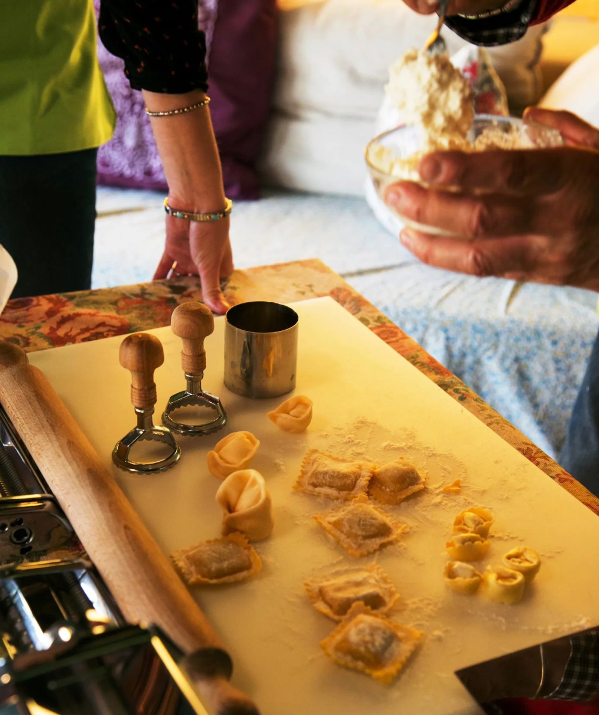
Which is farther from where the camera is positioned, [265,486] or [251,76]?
[251,76]

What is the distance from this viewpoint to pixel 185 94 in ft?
3.88

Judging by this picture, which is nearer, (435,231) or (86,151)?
(435,231)

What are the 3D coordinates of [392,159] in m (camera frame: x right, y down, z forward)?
(0.08, -0.18, 0.67)

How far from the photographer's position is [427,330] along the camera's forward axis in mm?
1775

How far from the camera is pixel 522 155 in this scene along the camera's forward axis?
575 millimetres

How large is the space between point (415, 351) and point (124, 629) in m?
0.72

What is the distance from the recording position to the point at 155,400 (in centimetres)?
80

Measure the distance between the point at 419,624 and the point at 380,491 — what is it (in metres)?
0.17

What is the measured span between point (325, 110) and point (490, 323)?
99 centimetres

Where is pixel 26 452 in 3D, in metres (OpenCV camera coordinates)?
(-0.29, 0.10, 0.80)

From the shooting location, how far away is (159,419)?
0.89 metres

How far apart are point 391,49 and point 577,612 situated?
1933 mm

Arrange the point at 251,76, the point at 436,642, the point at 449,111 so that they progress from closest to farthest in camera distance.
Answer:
the point at 436,642 → the point at 449,111 → the point at 251,76

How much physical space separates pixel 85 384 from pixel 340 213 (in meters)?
1.51

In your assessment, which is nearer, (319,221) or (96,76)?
(96,76)

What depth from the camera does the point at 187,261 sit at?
1.31 metres

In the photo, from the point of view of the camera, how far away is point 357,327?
1.12 m

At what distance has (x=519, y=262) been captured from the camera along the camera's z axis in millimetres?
649

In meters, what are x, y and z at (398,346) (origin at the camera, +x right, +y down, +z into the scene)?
(0.15, -0.02, 1.13)

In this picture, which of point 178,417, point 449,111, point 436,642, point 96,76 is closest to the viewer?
point 436,642

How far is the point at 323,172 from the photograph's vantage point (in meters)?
2.36

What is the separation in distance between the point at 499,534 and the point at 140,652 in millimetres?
392
